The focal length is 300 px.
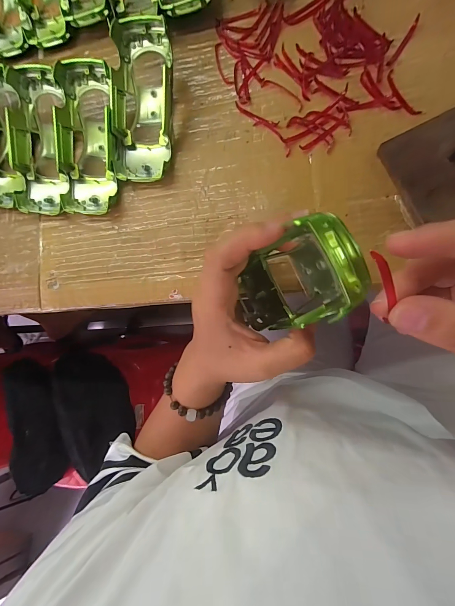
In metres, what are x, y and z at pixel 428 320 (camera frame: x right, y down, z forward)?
(0.083, 0.007, 0.123)

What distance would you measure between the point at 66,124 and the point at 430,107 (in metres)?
0.322

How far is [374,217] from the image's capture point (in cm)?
24.0

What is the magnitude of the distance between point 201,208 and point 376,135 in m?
0.159

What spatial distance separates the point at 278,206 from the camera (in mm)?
262

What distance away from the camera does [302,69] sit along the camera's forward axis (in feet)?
0.857

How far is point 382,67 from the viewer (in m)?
0.248

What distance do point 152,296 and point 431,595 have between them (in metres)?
0.262

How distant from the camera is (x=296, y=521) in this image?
0.157 m

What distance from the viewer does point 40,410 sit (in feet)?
1.979

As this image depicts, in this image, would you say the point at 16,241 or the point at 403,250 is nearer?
the point at 403,250

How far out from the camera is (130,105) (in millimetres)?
296

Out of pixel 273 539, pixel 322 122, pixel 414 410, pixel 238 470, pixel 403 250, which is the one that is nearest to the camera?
pixel 403 250

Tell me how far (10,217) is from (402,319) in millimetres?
377

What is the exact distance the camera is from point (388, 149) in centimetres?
23.7

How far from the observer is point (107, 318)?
0.973m

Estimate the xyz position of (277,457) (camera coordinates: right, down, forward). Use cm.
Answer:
(3.3, 10.1, 19.2)

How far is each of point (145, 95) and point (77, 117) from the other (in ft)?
0.233

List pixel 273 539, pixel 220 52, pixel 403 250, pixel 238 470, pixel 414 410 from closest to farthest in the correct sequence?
pixel 403 250, pixel 273 539, pixel 238 470, pixel 220 52, pixel 414 410

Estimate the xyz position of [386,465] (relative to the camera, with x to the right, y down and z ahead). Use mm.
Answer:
(102, 105, 190)

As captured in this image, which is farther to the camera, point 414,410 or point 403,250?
point 414,410

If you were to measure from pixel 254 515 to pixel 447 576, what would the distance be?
0.300 ft

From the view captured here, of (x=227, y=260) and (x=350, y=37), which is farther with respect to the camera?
(x=350, y=37)
